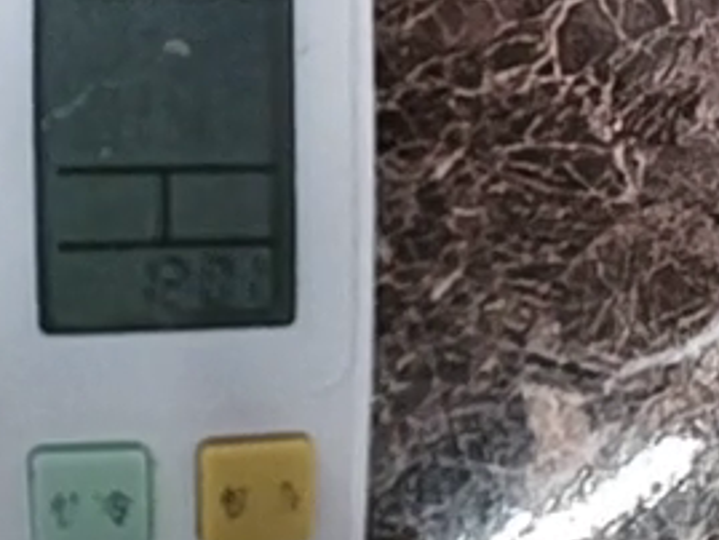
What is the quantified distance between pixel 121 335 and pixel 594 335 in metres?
0.061

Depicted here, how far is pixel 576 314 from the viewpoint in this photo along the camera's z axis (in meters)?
0.108

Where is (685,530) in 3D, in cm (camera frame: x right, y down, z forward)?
(4.6, 3.5, 11.9)

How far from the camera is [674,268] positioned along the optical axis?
0.112 m

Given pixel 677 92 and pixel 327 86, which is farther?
pixel 677 92

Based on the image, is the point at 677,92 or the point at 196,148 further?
the point at 677,92

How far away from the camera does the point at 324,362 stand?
0.078 m

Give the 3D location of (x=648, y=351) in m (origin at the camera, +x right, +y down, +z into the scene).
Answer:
(0.037, 0.010, 0.113)

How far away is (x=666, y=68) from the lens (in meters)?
0.109

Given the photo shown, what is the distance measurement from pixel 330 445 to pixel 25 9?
4.5cm

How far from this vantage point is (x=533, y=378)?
0.107 meters

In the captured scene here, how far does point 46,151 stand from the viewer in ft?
0.225

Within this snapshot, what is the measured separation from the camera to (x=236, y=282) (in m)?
0.075

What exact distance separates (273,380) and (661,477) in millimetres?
64

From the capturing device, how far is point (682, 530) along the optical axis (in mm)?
119

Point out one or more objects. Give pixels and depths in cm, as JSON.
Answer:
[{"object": "green button", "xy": [94, 498], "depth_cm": 7.3}, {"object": "yellow button", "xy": [255, 493], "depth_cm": 7.7}]
